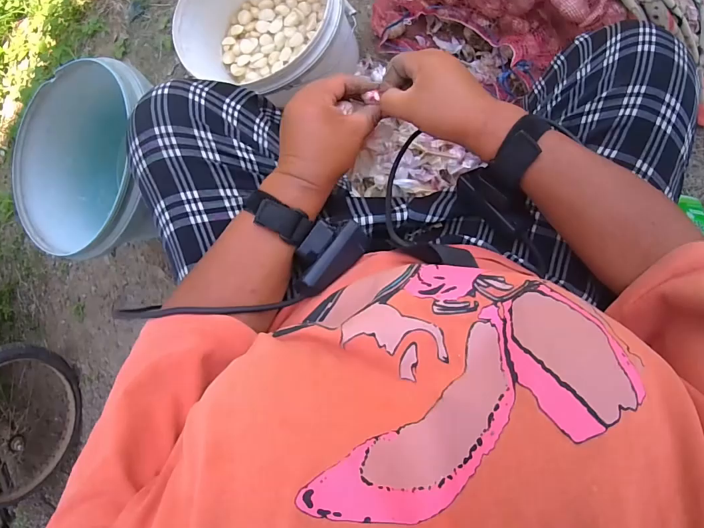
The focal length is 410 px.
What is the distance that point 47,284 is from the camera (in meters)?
0.954

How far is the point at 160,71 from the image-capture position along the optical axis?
0.800 m

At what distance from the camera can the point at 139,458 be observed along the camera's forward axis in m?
0.186

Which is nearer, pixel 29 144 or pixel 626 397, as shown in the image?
pixel 626 397

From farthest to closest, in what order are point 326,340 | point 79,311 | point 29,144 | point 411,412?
point 79,311, point 29,144, point 326,340, point 411,412

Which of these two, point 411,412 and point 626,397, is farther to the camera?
point 411,412

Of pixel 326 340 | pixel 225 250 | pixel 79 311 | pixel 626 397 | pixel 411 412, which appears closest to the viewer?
pixel 626 397

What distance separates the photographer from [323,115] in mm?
312

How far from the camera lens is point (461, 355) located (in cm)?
20.9

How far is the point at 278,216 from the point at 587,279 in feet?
0.840

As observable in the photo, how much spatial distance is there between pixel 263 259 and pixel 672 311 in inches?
11.47

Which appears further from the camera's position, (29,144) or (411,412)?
(29,144)

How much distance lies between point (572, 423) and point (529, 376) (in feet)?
0.109

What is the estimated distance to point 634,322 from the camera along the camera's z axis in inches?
8.54

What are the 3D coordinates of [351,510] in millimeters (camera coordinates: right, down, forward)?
(2, 100, 145)

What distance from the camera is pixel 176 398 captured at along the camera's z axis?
0.231 metres

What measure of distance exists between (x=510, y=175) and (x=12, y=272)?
4.618 feet

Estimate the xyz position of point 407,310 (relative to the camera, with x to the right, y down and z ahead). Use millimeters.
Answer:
(31, 25, 223)

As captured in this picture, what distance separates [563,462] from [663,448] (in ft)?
0.158

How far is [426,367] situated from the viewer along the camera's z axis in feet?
0.699

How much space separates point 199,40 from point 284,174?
0.420 meters

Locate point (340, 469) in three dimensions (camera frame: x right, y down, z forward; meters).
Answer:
(-0.004, 0.087, 0.157)

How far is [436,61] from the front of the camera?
297 millimetres
